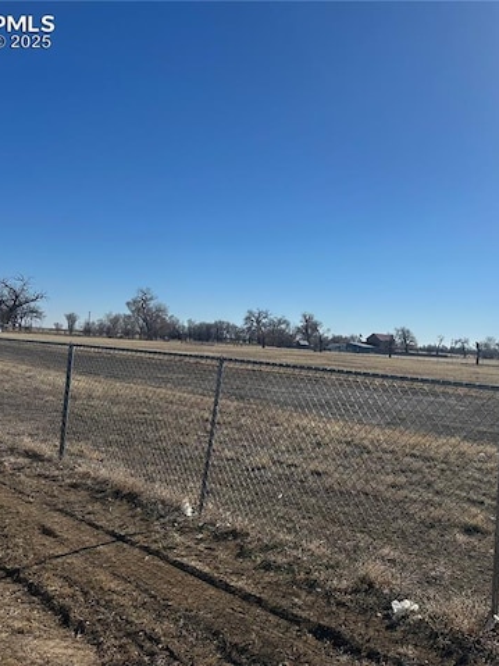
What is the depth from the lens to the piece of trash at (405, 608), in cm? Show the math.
Edges: (390, 609), (419, 605)
Real span across the view ≈ 19.4 cm
Apparent span = √((419 − 390)² + (609 − 605)²) = 29 px
Focal length ≈ 500 px
Depth = focal length × real span / apparent span = 500 × 19.4 / 29 = 334.5 cm
